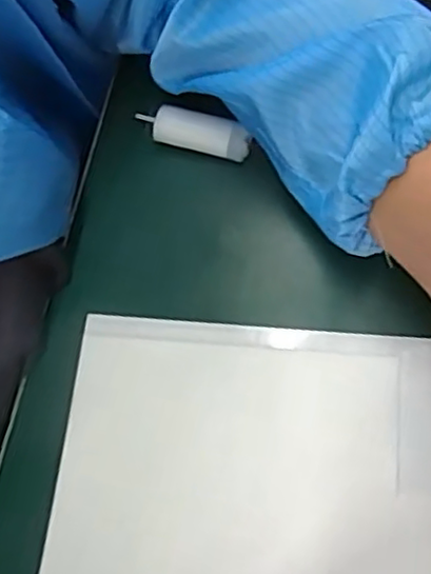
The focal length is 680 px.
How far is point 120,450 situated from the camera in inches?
13.49

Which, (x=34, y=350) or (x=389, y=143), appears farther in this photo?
(x=34, y=350)

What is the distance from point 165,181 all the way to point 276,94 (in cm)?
10.2

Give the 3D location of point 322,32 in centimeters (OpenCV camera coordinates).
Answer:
(4.2, -10.3, 26.2)

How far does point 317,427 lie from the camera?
332 mm

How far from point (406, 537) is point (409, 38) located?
0.22 m

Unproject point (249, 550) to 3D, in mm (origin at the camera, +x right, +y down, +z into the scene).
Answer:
(17, 109, 325)

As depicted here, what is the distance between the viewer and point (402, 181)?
0.25m

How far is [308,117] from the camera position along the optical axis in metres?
0.28

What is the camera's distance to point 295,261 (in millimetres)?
344

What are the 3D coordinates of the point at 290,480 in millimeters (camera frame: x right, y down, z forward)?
(35, 84, 329)

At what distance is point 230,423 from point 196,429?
1.6cm

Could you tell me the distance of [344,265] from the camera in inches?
13.46

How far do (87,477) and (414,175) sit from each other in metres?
0.20

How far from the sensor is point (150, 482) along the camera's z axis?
0.34 meters

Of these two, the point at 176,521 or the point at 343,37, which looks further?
the point at 176,521

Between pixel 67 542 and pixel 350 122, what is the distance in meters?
0.22

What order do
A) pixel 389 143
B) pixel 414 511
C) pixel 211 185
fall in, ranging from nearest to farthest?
1. pixel 389 143
2. pixel 414 511
3. pixel 211 185

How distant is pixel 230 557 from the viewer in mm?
326

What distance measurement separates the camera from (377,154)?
0.24 m

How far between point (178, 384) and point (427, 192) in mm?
156

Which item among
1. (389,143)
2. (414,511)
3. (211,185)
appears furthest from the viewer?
(211,185)

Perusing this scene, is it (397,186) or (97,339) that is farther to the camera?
(97,339)
